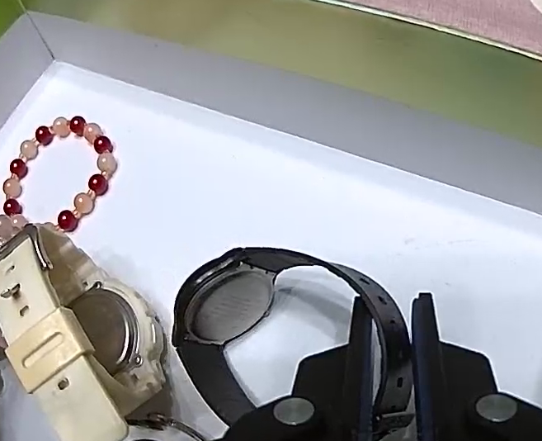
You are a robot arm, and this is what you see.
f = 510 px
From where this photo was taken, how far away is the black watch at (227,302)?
~15.9 cm

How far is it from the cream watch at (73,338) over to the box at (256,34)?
~10.4 cm

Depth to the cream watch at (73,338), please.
~11.8 cm

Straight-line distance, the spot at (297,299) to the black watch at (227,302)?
~2.5 cm

